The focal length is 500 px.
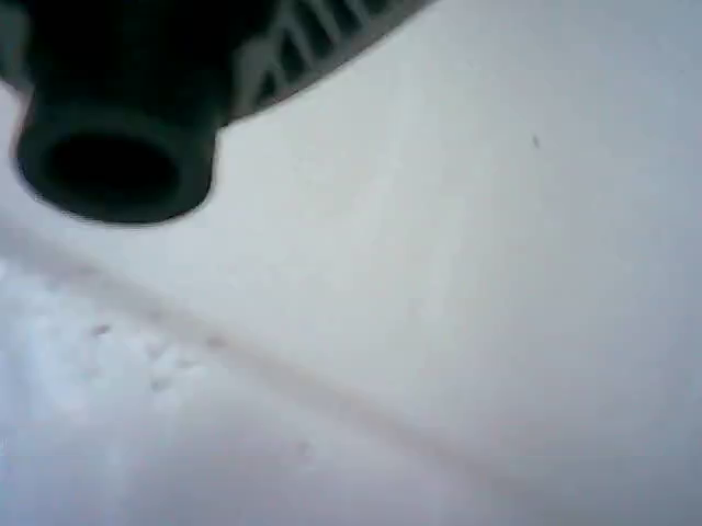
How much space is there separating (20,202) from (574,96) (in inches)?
8.51

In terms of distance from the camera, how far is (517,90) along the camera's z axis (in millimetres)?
178

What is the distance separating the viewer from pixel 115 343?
0.222m

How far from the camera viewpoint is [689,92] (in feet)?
0.577

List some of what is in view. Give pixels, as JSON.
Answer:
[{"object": "black sleeve", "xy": [114, 155]}]

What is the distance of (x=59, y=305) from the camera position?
215 millimetres

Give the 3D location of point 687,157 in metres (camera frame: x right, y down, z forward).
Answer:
(0.126, -0.036, 0.183)

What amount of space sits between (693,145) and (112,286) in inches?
9.21

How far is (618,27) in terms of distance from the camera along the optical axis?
0.170 m

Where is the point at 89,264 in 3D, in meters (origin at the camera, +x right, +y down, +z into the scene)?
(-0.106, 0.004, 0.208)

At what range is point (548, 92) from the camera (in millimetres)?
178

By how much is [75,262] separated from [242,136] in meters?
0.090

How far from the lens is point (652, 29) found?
0.558 ft

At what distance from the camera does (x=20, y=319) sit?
21.8 cm

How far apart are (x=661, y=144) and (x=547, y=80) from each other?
4.9cm
